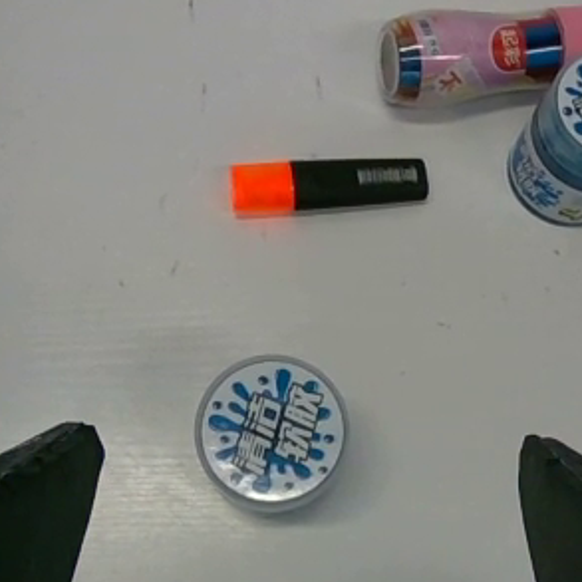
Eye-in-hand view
The physical width of the blue-white disc at (x=269, y=432) comes out to 6 cm.
Judging from the image, the orange-ended marker at (x=328, y=185) is about 10 cm long.
From where the picture was taken, the orange-ended marker at (x=328, y=185) is about 41 cm away.
